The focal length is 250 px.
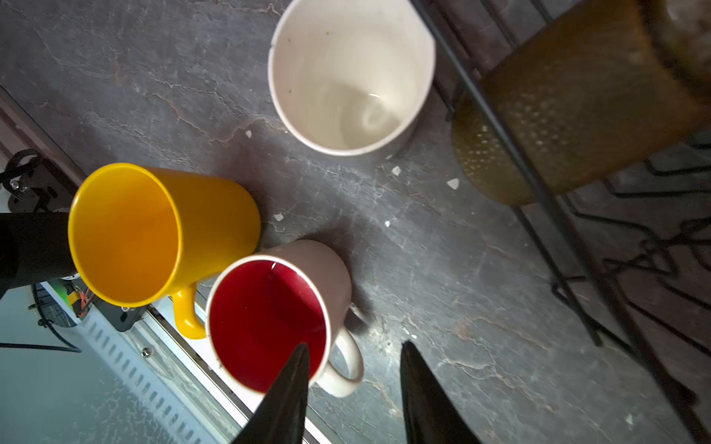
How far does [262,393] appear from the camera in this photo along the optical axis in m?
0.155

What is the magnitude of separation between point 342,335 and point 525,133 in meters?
0.164

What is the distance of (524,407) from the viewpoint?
20.6cm

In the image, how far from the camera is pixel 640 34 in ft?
0.229

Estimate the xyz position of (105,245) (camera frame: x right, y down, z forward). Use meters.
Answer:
(-0.166, 0.019, 0.169)

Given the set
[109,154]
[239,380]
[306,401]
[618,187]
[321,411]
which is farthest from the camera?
[109,154]

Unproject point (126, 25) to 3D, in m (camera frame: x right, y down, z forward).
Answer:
(-0.227, -0.180, 0.251)

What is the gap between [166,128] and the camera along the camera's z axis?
9.81 inches

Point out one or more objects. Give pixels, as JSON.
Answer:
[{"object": "amber glass", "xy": [577, 96]}]

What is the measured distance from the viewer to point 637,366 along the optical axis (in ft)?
0.627

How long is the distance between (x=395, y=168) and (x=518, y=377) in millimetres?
192

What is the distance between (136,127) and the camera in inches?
10.03

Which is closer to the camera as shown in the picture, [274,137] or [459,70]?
[459,70]

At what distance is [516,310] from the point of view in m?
0.203

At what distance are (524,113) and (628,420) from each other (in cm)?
25.6

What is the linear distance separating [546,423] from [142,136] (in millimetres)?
443

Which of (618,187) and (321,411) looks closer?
(618,187)

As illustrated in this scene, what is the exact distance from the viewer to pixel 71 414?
11.10 inches
